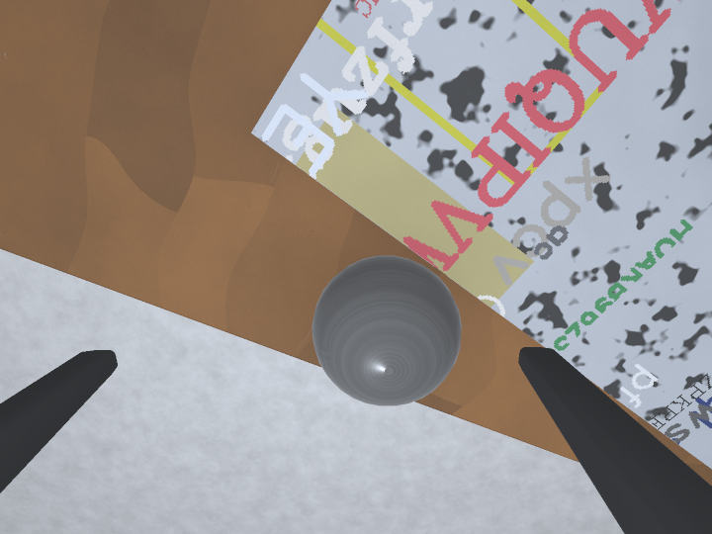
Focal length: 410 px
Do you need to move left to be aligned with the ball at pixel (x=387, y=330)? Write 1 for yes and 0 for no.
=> 0
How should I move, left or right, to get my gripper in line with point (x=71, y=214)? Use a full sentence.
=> Relative to my fingers, point (x=71, y=214) is on my left.
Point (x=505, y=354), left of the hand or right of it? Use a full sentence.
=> To line up with point (x=505, y=354), the gripper must shift right.
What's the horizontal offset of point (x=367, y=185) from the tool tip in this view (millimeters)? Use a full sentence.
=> Seen from the wrist camera, point (x=367, y=185) is offset from the fingertips by 13 millimeters right.
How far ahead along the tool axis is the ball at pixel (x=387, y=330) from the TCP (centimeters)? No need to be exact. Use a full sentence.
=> The axial distance from the jaws to the ball at pixel (x=387, y=330) is 4 centimeters.
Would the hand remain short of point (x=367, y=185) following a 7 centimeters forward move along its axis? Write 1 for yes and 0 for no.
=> 1
